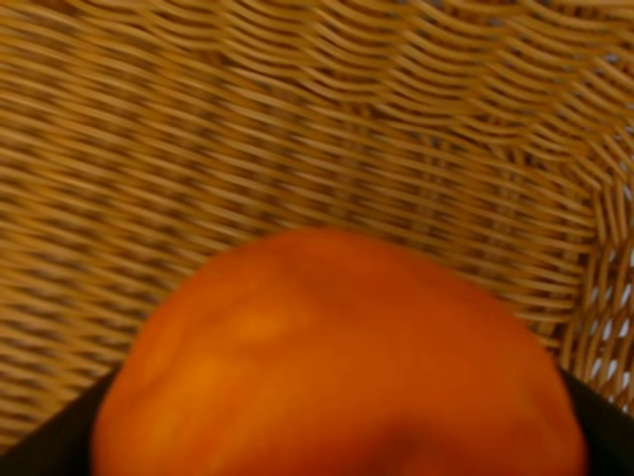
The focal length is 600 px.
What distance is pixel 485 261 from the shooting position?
0.193m

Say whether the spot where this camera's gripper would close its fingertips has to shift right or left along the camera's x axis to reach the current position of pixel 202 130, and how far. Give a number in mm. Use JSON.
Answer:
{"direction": "left", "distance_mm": 37}

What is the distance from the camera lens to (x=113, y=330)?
0.594ft

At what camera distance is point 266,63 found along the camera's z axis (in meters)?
0.177

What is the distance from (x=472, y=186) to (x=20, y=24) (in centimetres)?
14.1

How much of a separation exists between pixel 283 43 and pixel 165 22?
0.111ft

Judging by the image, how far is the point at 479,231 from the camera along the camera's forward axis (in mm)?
192

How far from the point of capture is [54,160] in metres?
0.176

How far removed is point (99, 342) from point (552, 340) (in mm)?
141

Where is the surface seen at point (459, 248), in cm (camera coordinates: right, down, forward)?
(4.4, 0.3, 19.2)

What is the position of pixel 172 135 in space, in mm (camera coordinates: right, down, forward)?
(-43, -31, 180)

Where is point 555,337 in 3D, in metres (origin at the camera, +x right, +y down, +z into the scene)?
(0.076, 0.032, 0.197)

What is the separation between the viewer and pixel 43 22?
0.173 meters

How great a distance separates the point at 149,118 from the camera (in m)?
0.178

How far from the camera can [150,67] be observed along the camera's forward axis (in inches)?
7.02

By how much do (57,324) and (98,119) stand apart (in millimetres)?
61

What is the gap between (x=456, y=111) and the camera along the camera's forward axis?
178mm

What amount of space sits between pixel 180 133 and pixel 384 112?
6.1cm

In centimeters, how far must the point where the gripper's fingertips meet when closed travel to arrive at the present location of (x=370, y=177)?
8.4

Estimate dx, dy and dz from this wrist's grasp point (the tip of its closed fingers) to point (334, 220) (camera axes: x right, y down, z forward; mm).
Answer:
(2, -36, 67)

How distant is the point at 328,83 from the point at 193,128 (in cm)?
4.2
